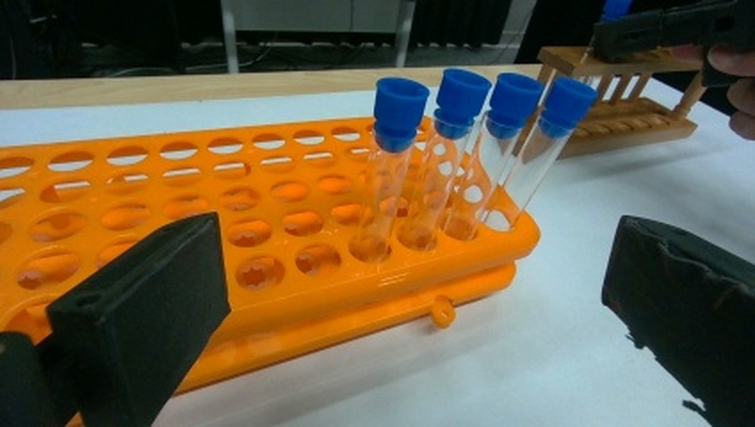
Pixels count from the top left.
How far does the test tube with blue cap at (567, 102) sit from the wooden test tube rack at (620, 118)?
31.2 cm.
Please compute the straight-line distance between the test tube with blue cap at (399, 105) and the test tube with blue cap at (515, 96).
4.4 cm.
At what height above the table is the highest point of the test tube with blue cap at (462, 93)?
12.1 cm.
